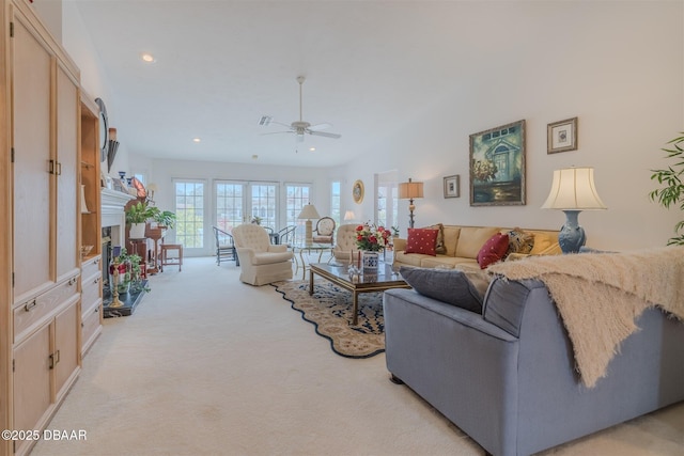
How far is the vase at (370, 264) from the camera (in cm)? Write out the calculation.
Edge pixels: (370, 251), (370, 274)
Actual span ≈ 27.4 cm
Span in the image = 274 − 251 = 23 px
Focal length ≈ 340 px
Depth = focal length × actual span ÷ span in the image = 340 × 27.4 ÷ 23 = 405.0 cm
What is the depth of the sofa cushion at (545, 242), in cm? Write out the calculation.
Edge pixels: (531, 251), (560, 251)
Actual span ≈ 32.2 cm
Span in the image = 560 − 531 = 29 px
Depth = focal length × actual span ÷ span in the image = 340 × 32.2 ÷ 29 = 377.5 cm
